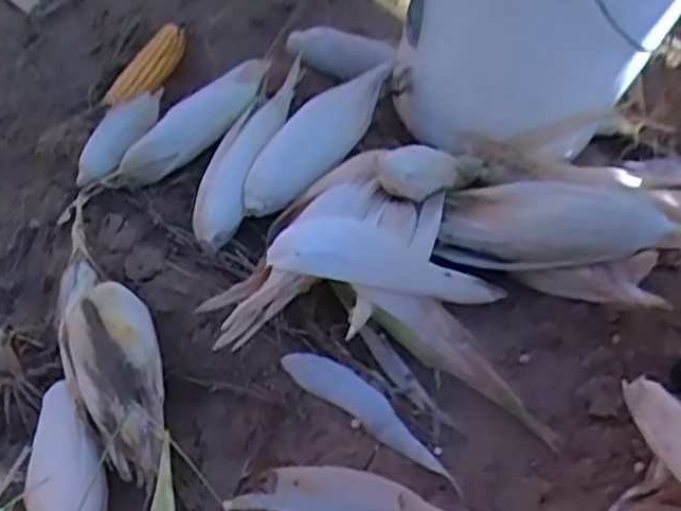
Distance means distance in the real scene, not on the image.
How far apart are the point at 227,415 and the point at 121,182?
26.5 cm

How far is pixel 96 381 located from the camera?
598 millimetres

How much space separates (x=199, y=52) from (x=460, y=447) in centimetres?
52.2

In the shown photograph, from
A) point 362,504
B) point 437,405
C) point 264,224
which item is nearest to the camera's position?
point 362,504

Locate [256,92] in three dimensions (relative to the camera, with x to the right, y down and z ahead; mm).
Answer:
(-89, -173, 801)

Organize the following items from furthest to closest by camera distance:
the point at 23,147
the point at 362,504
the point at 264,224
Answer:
the point at 23,147 > the point at 264,224 > the point at 362,504

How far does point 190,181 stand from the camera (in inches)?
30.86

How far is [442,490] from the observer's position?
58.3cm

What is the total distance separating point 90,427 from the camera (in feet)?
2.002

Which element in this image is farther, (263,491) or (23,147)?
(23,147)

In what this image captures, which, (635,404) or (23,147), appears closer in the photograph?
(635,404)

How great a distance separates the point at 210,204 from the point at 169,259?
67 millimetres

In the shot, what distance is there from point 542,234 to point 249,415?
0.295 metres

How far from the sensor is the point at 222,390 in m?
0.641

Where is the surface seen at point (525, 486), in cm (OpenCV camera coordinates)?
(14.8, 18.4, 61.1)

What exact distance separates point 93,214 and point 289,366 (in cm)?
26.7

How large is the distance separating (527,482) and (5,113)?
65.7 cm

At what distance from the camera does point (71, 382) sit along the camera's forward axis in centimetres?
62.9

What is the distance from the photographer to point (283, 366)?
2.096ft

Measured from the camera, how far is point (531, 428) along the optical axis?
62.9 cm

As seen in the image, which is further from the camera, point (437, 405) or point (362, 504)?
point (437, 405)

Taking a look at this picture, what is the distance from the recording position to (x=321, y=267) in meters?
0.604

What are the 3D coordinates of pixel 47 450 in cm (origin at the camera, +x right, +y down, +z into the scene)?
(-23.5, 15.6, 60.0)
